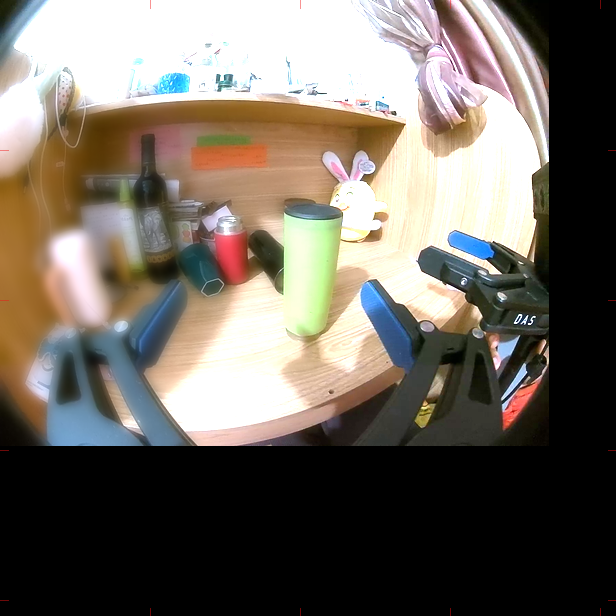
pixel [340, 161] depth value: 24.2 in.
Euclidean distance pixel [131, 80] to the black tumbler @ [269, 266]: 17.8 in.
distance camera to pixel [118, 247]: 13.5 in.
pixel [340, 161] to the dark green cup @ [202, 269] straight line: 19.9 in.
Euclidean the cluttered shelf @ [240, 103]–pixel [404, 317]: 15.4 in.
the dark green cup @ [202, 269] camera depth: 13.8 in.
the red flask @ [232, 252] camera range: 14.7 in.
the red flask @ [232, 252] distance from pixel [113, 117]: 14.4 in.
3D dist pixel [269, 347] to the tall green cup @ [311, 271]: 5.0 in.
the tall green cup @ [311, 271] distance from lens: 8.7 in.
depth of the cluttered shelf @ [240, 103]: 13.4 in.
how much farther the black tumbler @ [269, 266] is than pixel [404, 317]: 12.3 in.
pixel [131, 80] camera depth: 10.2 in.
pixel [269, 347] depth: 9.8 in.
